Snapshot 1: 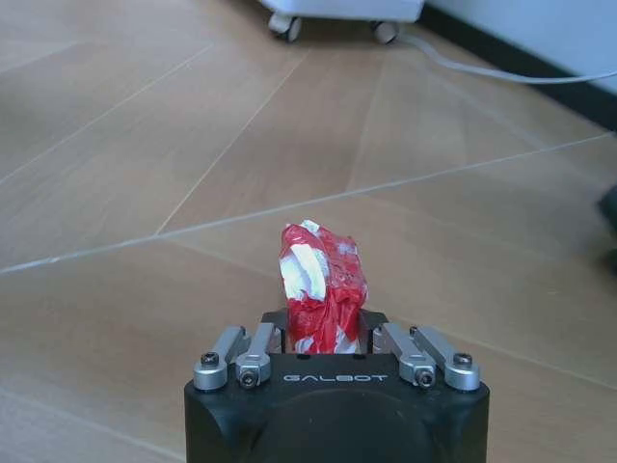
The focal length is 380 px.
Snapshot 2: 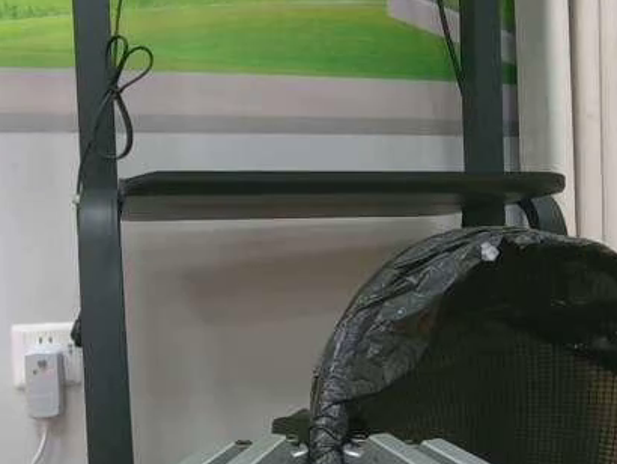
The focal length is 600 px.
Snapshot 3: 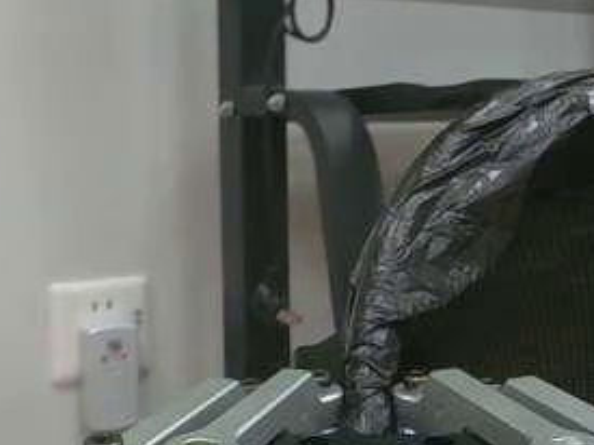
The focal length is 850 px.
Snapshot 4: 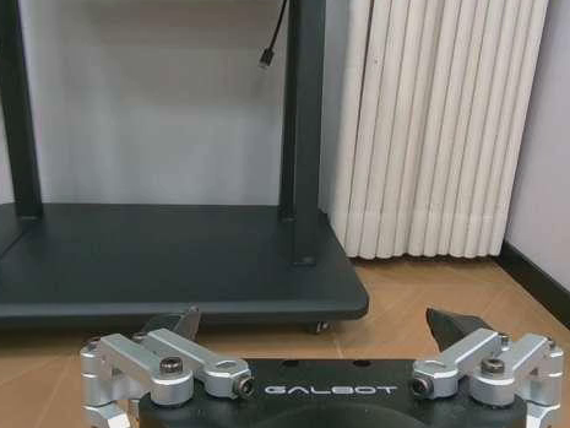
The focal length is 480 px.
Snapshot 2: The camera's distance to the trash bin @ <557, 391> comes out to 29.7cm.
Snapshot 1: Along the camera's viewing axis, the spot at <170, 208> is 33.1cm out.
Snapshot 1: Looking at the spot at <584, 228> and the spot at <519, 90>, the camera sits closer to the spot at <584, 228>.
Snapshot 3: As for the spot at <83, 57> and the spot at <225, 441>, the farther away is the spot at <83, 57>.
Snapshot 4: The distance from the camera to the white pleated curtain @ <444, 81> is 90.6cm.
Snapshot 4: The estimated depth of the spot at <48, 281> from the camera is 73.8cm.
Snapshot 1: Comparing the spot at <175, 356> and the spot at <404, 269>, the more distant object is the spot at <404, 269>.
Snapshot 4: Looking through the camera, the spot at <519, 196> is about 100.8cm away.
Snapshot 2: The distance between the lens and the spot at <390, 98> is 93.6cm.
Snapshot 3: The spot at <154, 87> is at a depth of 74.3cm.
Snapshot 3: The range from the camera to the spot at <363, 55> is 84.8cm.
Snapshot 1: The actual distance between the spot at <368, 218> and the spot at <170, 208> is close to 18.7cm.
